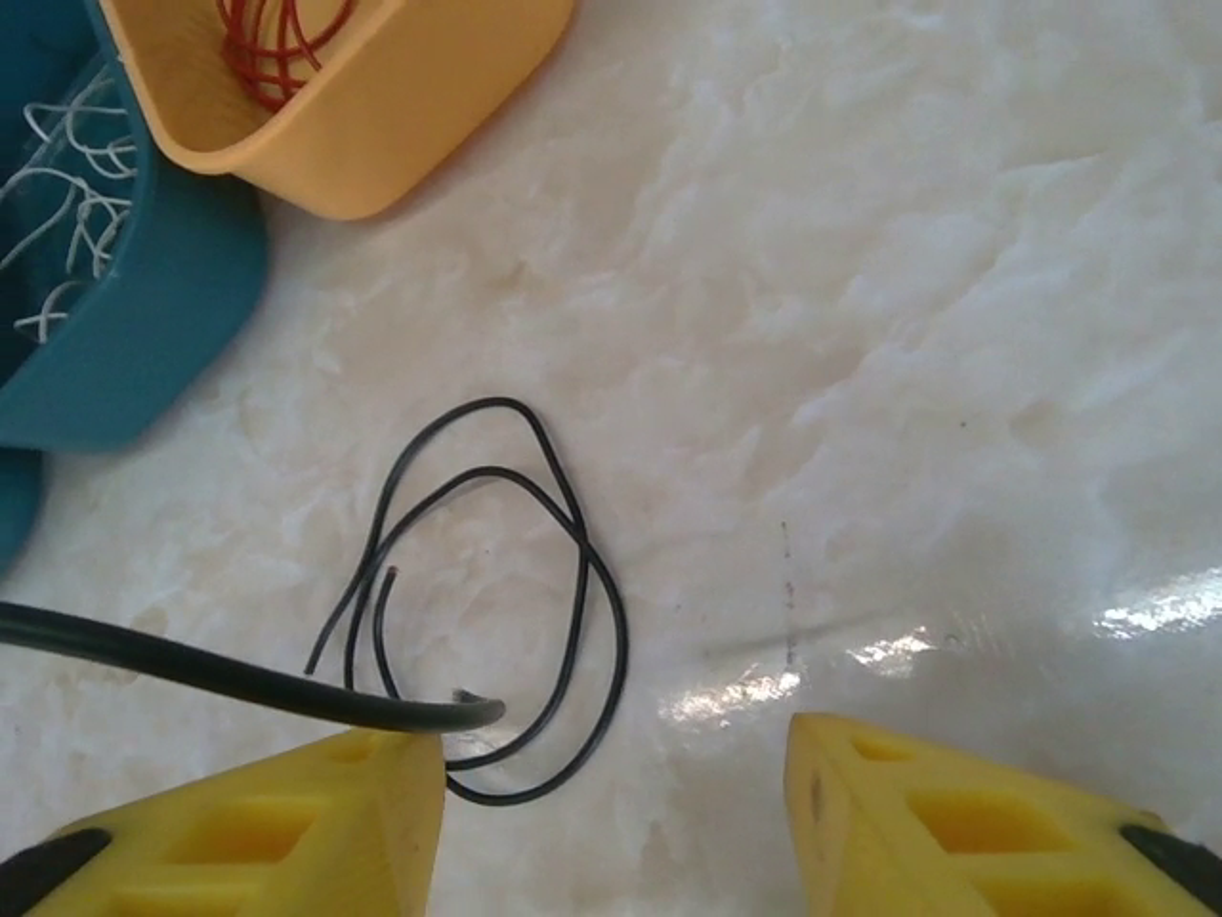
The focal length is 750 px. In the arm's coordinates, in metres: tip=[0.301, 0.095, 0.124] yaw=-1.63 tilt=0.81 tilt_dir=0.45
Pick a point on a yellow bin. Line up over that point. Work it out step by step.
Yellow bin: pixel (417, 71)
Where the gripper would land: (814, 694)
Gap right in the picture ≈ -0.101 m
Gap up in the picture ≈ 0.190 m
Picture right, in the arm's axes = (cos(yaw), sin(yaw)) = (cos(-1.63), sin(-1.63)) = (-0.059, -0.998)
Picture up, in the arm's axes = (-sin(yaw), cos(yaw)) = (0.998, -0.059)
Move = gap right × picture right + gap up × picture up = -0.101 × (-0.059, -0.998) + 0.190 × (0.998, -0.059) = (0.196, 0.090) m
New position = tip + move = (0.301, 0.095) + (0.196, 0.090) = (0.497, 0.185) m
Length of the move = √(0.196² + 0.090²) = 0.216 m
Already lined up (within 0.02 m)? 0.216 ≥ 0.02, so no
